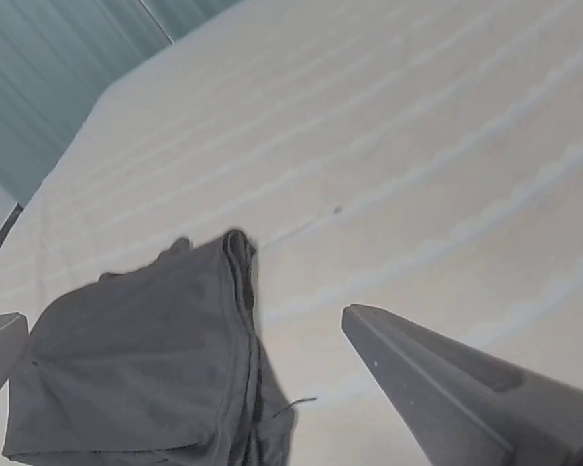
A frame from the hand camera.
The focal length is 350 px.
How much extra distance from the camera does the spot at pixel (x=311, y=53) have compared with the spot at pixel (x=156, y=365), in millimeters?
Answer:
256 millimeters.
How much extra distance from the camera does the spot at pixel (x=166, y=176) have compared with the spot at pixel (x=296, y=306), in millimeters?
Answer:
225 millimeters.
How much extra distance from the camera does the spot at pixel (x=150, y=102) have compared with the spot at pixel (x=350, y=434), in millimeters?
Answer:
596 millimeters.
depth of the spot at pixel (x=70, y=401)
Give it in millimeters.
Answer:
294 millimeters.
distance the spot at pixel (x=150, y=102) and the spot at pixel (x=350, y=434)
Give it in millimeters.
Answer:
855 millimeters.
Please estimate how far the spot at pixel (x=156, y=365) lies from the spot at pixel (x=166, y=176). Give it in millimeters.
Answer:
317 millimeters.
